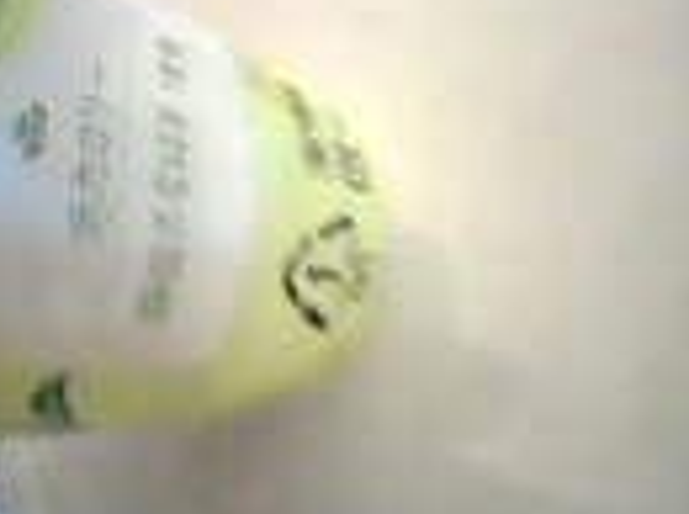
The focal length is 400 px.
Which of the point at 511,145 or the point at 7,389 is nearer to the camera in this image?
the point at 7,389

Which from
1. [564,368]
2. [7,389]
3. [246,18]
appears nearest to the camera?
[7,389]

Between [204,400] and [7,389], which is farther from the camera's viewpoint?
[204,400]

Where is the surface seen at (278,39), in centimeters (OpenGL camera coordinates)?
(-1.5, 5.4, -9.0)

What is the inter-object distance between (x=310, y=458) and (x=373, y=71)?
7.7 cm

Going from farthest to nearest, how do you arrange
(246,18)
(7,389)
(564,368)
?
(246,18), (564,368), (7,389)

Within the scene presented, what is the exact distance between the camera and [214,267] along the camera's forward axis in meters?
0.05

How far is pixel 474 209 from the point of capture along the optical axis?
64 mm

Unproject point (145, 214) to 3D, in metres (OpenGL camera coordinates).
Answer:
(-0.020, 0.004, -0.038)

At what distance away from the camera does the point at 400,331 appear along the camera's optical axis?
0.07 metres

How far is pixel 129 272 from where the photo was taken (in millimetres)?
38

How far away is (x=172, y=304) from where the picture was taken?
4.4 cm

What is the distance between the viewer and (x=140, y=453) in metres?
0.11

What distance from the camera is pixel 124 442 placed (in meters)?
0.12

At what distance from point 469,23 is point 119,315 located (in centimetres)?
7.1

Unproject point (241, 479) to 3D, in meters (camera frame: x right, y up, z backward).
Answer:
(-0.021, -0.053, -0.087)

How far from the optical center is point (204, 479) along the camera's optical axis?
3.70 inches

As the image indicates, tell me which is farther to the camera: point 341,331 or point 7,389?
point 341,331

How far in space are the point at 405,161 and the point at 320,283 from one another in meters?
0.03

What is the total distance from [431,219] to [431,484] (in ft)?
0.14

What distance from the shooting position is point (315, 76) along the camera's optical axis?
84 mm

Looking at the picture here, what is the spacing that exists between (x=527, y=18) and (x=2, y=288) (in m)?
0.08

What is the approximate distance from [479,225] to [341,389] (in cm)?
3.8
